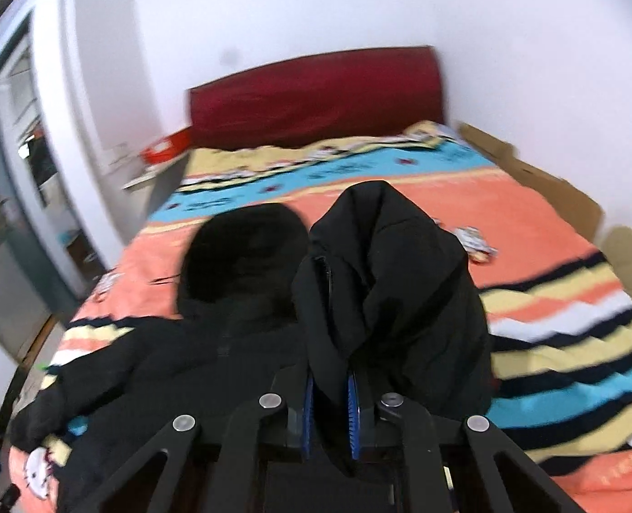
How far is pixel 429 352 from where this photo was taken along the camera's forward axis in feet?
0.336

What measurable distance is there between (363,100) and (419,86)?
12.92 inches

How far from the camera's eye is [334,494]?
20.7 centimetres

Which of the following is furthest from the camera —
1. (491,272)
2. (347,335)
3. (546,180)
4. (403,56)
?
(403,56)

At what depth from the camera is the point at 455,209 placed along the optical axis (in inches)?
27.89

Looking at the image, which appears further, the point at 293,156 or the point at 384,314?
the point at 293,156

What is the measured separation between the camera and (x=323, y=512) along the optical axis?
0.189 m

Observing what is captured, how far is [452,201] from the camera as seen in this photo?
2.427 ft

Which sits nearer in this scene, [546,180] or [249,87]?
[546,180]

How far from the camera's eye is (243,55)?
1.297 metres

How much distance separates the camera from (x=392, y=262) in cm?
10.8

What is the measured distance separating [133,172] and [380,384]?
171.5 cm

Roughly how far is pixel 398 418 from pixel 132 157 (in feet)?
5.729

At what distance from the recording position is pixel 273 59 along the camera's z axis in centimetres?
131.3

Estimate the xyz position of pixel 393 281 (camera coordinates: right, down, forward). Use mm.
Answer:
(30, 9, 106)

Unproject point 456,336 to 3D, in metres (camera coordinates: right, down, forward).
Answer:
(0.058, 0.033, 0.103)

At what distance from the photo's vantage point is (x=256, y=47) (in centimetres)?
127.0

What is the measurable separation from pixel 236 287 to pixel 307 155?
93.9 cm

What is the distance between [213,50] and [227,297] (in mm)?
1592

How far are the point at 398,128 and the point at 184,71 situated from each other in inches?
53.64

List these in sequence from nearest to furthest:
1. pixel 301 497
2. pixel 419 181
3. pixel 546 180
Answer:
1. pixel 301 497
2. pixel 546 180
3. pixel 419 181

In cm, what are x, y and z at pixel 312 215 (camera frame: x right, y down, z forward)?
(-1.2, -12.1, 82.7)
